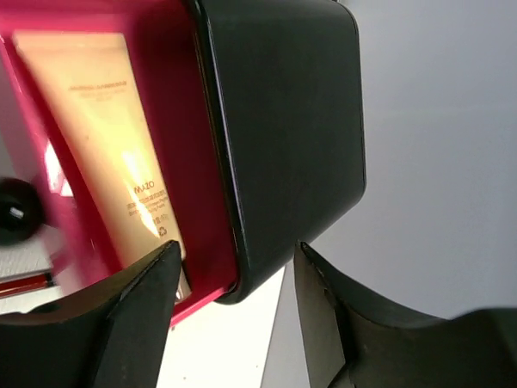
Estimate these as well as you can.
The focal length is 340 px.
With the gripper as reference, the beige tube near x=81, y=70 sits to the left.
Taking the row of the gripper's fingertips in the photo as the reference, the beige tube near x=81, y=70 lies above it.
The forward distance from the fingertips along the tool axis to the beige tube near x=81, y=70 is 7 cm.
